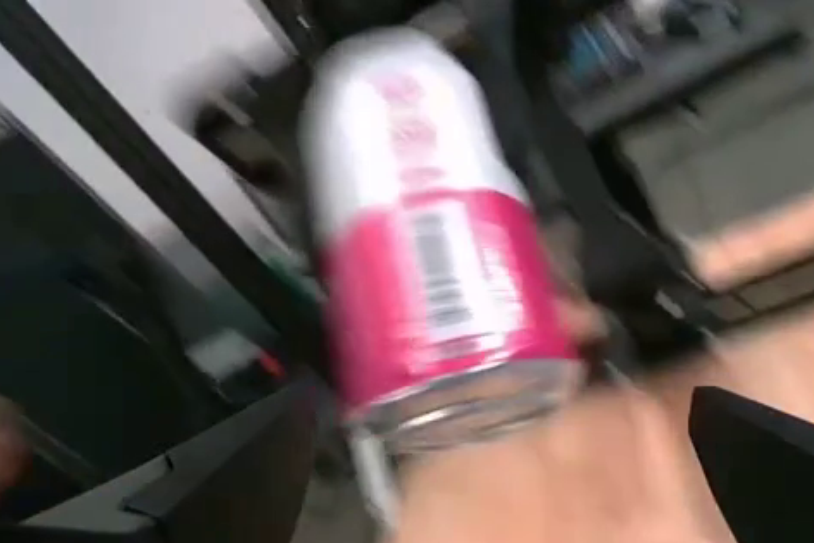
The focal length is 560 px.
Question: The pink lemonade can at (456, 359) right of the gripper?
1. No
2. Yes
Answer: 1. No

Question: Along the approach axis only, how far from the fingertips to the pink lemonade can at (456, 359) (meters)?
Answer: 0.022 m

